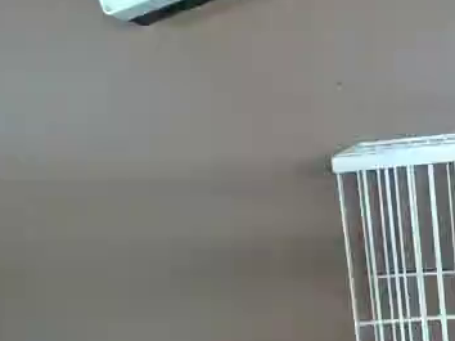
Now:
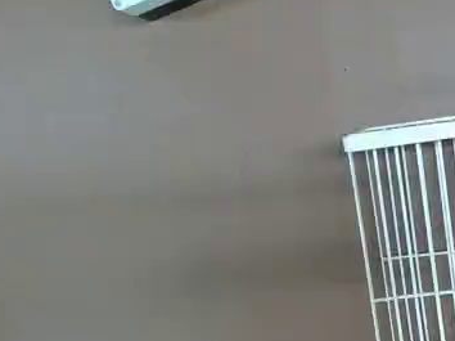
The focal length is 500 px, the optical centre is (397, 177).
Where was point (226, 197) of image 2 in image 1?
[212, 209]
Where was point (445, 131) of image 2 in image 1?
[437, 155]
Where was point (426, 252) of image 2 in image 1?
[413, 272]
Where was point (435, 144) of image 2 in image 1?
[426, 167]
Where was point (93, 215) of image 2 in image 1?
[74, 222]
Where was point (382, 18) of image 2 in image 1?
[378, 33]
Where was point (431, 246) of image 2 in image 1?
[419, 267]
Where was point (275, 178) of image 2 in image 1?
[263, 191]
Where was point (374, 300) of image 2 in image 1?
[358, 322]
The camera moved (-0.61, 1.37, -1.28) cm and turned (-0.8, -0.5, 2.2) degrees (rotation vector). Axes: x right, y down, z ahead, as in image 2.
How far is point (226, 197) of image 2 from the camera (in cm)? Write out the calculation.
Same point in image 1: (212, 209)
Lens distortion: small
Corrected for the turn = (212, 209) rotated by (0.8, 0.5, -2.2) degrees = (218, 209)
Shift in y = 209 - 197 = 12 px
Pixels from centre = 209 - 177 = 32 px
Depth = (focal length * move down - pixels from centre * move ahead) / shift = (500 * 1.37 - 32 * (-1.28)) / 12 = (685 - (-40.96)) / 12 = 725.96 / 12 = 60.5 cm
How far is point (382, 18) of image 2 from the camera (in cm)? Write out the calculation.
Same point in image 1: (378, 33)
Lens distortion: small
Corrected for the turn = (378, 33) rotated by (0.8, 0.5, -2.2) degrees = (377, 26)
Shift in y = 26 - 18 = 8 px, too small to triangulate
Depth ~ 56.3 cm
